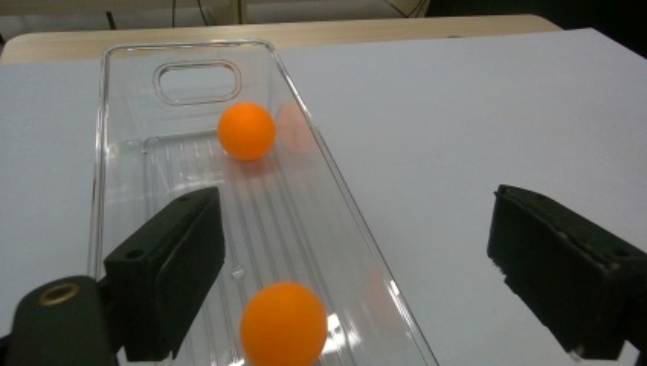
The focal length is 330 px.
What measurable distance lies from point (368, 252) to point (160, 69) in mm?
177

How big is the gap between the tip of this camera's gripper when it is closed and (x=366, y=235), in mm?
107

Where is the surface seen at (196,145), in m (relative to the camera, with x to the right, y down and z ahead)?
(-0.096, -0.028, 0.249)

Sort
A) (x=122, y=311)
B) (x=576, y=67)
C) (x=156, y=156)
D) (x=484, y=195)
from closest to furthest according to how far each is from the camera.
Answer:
(x=122, y=311), (x=156, y=156), (x=484, y=195), (x=576, y=67)

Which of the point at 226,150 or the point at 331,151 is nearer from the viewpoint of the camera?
the point at 226,150

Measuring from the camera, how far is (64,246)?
0.189 meters

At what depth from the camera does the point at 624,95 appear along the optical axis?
0.408 meters

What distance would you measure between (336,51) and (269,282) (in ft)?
0.894

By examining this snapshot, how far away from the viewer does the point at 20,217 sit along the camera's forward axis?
196mm

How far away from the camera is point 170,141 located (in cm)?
24.7

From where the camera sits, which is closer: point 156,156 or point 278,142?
point 156,156

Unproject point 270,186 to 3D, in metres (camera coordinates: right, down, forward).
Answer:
(-0.038, 0.003, 0.235)

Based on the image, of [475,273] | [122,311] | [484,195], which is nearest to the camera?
[122,311]

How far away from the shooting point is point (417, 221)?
23.5 centimetres

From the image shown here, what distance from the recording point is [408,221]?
234 millimetres

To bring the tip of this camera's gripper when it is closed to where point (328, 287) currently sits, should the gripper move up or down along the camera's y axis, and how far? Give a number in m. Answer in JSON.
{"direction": "down", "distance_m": 0.054}

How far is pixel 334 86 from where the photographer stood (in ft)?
1.065

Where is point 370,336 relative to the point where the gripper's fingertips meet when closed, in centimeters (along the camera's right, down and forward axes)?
(1.6, 7.6, 6.6)

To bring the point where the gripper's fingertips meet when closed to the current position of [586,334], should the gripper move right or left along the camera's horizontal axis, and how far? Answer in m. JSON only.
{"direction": "right", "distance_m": 0.040}

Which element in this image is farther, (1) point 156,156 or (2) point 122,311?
(1) point 156,156

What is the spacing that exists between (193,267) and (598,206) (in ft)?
1.065

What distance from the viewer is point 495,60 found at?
0.412 m

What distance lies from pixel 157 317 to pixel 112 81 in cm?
18.8

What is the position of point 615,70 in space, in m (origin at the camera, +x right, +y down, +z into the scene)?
(0.398, -0.153, 0.448)

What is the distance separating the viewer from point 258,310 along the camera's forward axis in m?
0.152

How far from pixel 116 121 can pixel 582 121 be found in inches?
17.31

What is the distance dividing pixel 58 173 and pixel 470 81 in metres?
0.390
